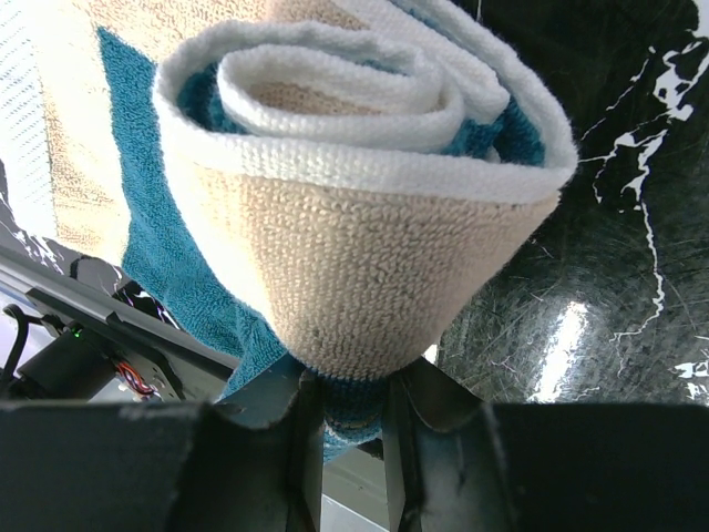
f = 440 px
1. The towel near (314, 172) sideways from the fingers: how far? Tell me briefly.
Something like 5 millimetres to the left.
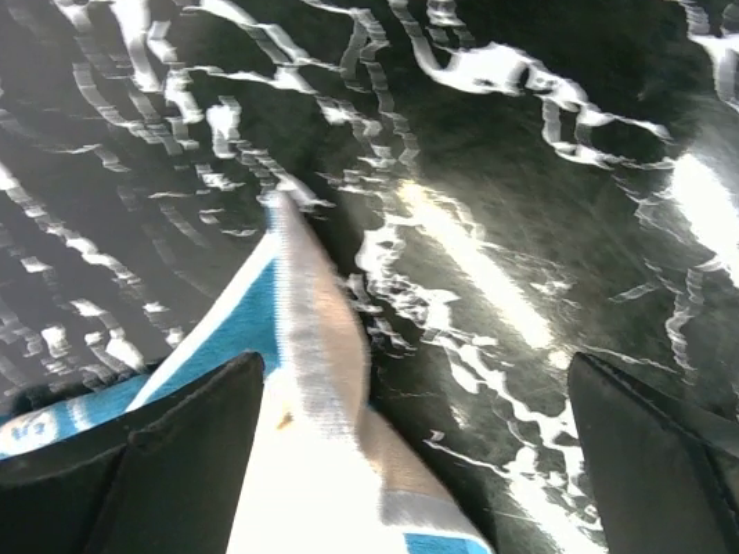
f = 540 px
2. The towel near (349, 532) sideways from the fingers: how far? Tell me briefly.
Something like 41 millimetres to the left.
